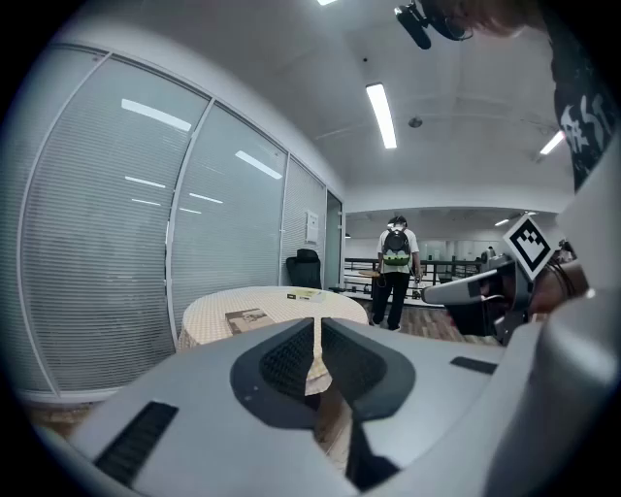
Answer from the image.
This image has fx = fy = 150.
**How far off is the spot at (308,252) from the spot at (339,258) (centimetres)?**
Approx. 170 centimetres

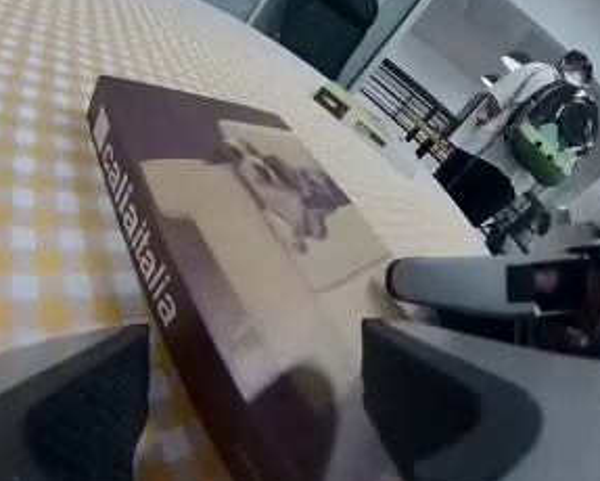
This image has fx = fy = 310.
**How far off is the spot at (134,30) from the black chair @ (325,21) (centimetres)?**
Approx. 112 centimetres

